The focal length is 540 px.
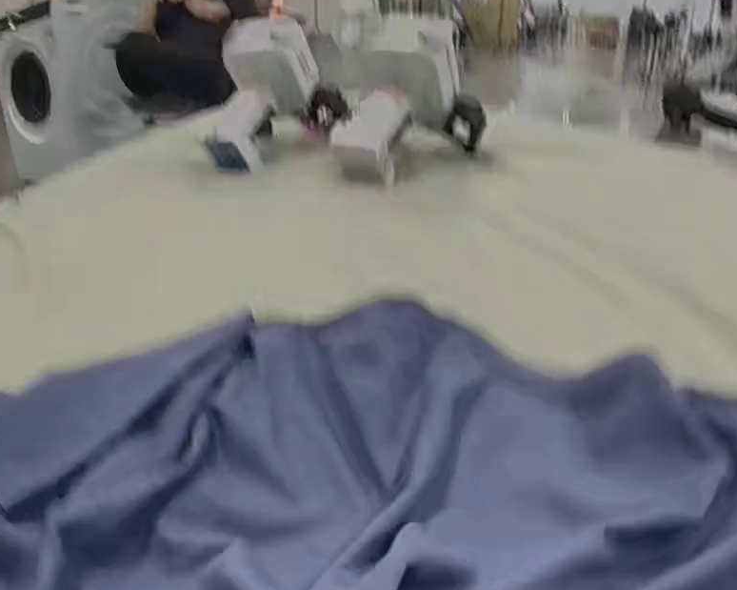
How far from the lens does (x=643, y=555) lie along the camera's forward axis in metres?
0.170

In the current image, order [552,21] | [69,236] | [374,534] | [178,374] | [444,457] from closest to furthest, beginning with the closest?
[374,534] < [444,457] < [178,374] < [69,236] < [552,21]

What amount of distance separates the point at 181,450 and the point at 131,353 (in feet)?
0.417

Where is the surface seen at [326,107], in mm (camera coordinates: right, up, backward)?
(-58, 257, -717)

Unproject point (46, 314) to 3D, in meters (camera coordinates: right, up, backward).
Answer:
(-0.252, -0.004, -0.379)

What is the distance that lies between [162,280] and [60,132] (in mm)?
2086

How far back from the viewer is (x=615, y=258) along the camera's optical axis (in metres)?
0.447

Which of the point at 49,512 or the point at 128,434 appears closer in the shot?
the point at 49,512

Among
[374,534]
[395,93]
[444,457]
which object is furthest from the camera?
[395,93]

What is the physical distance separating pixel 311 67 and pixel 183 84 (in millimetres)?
909

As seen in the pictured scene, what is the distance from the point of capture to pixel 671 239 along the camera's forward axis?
500mm

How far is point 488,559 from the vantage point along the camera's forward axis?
174mm

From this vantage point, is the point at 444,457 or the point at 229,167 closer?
the point at 444,457

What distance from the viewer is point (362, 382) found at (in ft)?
0.837

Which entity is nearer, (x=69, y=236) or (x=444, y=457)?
(x=444, y=457)

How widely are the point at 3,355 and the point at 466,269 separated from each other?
1.159ft

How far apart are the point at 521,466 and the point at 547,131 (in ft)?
2.535

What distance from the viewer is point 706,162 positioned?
828 mm

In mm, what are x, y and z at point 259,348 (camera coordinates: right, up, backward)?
(-56, -26, -275)

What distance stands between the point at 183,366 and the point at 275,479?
0.287ft

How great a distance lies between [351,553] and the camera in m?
0.176

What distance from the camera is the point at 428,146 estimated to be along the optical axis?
0.735 meters

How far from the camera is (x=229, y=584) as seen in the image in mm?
170
